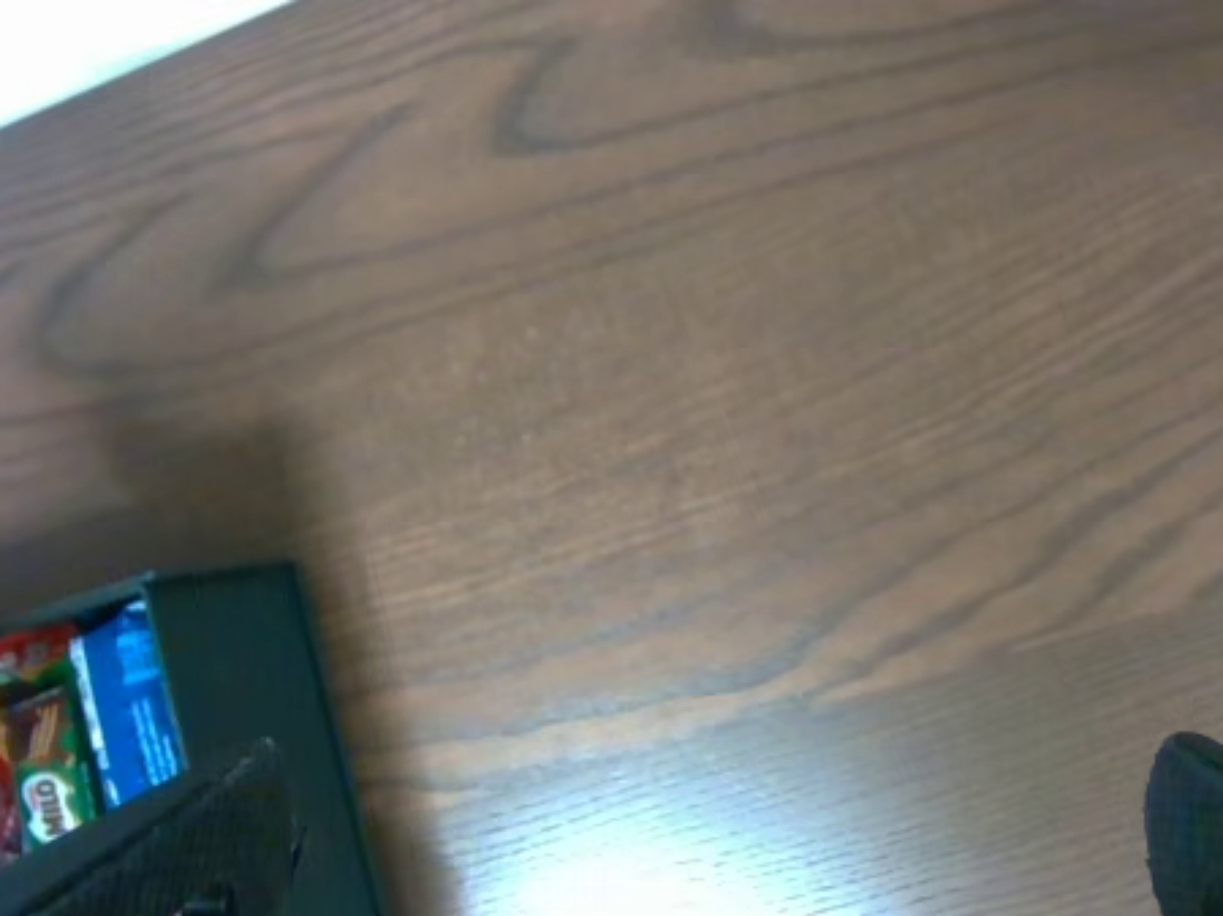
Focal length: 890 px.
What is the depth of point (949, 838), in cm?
32.9
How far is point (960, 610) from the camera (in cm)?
32.9
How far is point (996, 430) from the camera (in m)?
0.328
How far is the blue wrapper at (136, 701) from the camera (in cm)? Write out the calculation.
Physical span ≈ 3.1 cm
Opposite edges: (83, 714), (167, 694)
Span in pixels = √((167 − 83)² + (714 − 694)²) = 86 px
Distance = focal length × physical span / span in pixels = 890 × 3.1 / 86 = 32.1 cm
